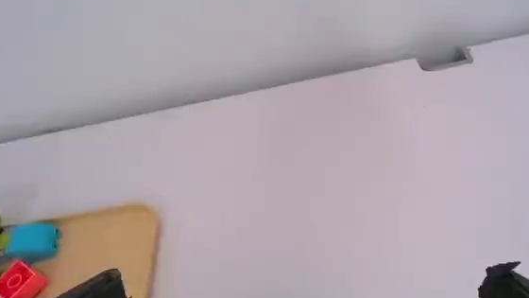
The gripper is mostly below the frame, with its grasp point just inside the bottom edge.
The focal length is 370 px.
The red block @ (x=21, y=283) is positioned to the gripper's left.
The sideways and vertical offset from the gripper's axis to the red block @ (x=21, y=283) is 0.270 m to the left and 0.192 m down.
